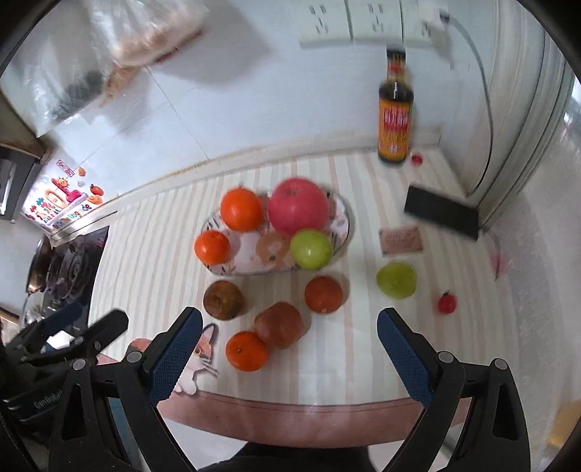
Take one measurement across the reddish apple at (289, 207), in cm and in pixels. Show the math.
Actual span ≈ 9.2 cm
Edges: (267, 212), (326, 199)
Span in pixels = √((326 - 267)² + (212 - 199)²) = 60 px
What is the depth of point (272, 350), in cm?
31.7
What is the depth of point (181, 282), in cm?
41.0
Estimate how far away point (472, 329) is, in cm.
25.0
